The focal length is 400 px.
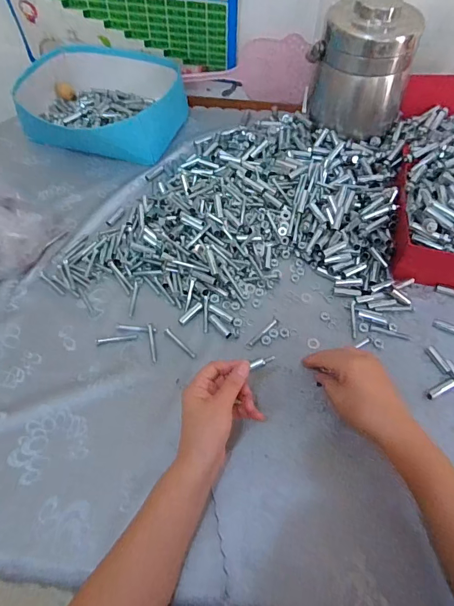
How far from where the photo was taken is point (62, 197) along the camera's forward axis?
71.5 centimetres

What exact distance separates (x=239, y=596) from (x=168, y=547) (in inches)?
3.62

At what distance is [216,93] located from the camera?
0.89 metres

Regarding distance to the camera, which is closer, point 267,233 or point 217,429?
point 217,429

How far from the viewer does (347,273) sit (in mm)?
591

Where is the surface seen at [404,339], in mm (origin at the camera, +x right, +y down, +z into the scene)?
(240, 49, 541)

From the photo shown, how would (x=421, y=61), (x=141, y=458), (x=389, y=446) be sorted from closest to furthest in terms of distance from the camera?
1. (x=389, y=446)
2. (x=141, y=458)
3. (x=421, y=61)

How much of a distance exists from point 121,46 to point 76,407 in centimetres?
74.4

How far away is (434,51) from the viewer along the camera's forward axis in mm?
762

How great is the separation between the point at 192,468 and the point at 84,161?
0.63 meters

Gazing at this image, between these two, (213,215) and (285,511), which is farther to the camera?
(213,215)

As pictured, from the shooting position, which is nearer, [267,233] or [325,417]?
[325,417]

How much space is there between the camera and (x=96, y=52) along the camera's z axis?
2.642ft

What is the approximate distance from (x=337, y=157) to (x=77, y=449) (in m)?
0.59

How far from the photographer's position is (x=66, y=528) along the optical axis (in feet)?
1.38

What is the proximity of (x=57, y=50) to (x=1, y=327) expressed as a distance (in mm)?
615

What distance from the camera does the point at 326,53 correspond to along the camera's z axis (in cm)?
64.4

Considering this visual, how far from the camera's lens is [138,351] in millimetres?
536

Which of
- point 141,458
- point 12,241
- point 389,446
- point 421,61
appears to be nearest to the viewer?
point 389,446

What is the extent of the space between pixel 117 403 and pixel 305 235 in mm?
367

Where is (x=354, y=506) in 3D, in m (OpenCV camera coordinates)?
(0.136, 0.218, 0.428)

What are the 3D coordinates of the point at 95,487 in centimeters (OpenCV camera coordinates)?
(-14.5, 20.4, 44.2)

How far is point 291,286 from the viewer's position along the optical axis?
1.946ft
